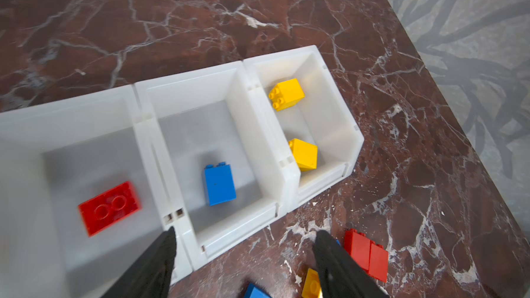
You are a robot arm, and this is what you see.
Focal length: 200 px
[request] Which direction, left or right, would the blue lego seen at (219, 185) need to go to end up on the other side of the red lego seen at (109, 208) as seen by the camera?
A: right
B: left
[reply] B
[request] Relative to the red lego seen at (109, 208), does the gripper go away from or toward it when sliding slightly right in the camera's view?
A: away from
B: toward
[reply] A
